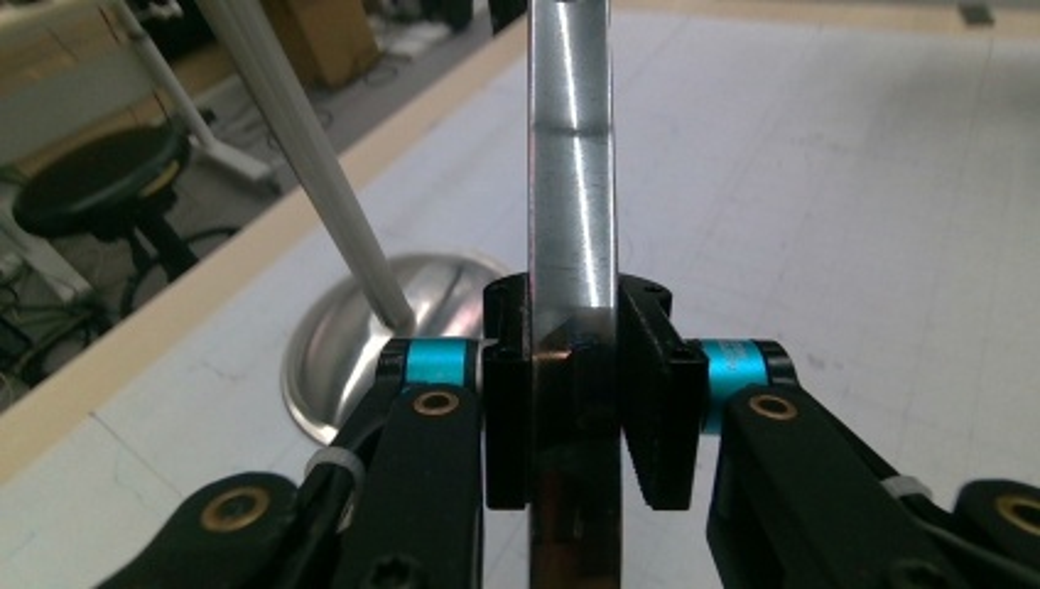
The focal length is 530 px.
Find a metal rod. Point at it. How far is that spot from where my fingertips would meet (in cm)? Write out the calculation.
Where the fingertips would meet: at (565, 329), depth: about 11.4 cm
Metal rod: at (322, 187), depth: about 22.9 cm
Ahead = object depth - fingertip depth = 22.9 - 11.4 = 11.5 cm
Right of the fingertips: about -9.5 cm
Down from the fingertips: about -5.4 cm
Distance = sqrt(ahead^2 + right^2 + down^2) = sqrt(11.5^2 + (-9.5)^2 + (-5.4)^2) = 15.9 cm
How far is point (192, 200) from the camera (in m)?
1.76
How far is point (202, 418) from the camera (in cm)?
30.0
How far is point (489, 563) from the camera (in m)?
0.22
